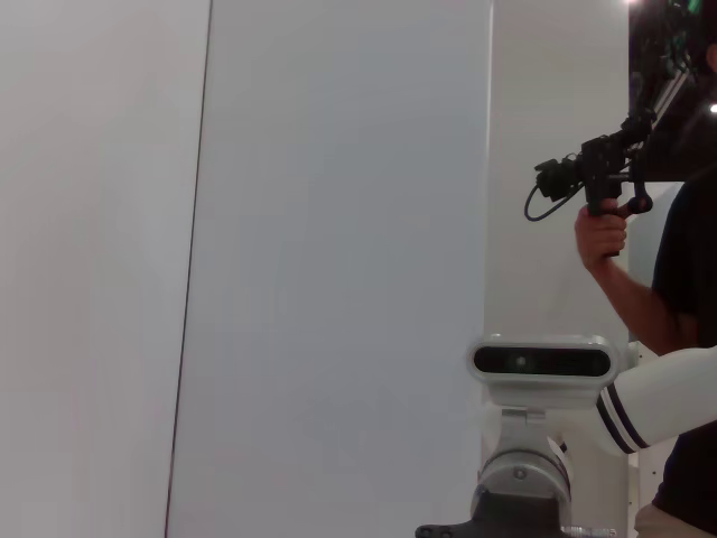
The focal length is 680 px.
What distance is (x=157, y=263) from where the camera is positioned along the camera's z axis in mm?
832

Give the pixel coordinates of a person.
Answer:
[672, 291]

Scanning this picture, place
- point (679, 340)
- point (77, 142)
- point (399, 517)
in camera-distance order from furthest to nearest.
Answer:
point (679, 340), point (399, 517), point (77, 142)

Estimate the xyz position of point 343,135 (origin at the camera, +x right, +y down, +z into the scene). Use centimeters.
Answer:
(-1.0, -18.1, 89.9)

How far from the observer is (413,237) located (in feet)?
2.830

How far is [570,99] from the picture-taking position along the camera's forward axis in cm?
188.3

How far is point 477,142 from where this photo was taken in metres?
0.865

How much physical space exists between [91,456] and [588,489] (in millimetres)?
1409

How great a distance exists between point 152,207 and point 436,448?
446 mm

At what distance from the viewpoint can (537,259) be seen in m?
1.844

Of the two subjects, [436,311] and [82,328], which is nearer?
[82,328]

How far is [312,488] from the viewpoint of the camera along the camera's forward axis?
84.1 cm

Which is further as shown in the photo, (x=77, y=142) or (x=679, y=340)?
(x=679, y=340)

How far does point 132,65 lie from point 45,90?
164 mm

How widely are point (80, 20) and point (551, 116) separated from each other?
1474 millimetres

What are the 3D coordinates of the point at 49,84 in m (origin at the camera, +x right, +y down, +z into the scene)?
(-0.275, -0.172, 0.630)

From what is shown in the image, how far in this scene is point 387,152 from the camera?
2.901 feet

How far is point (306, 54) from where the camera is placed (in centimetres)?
92.5
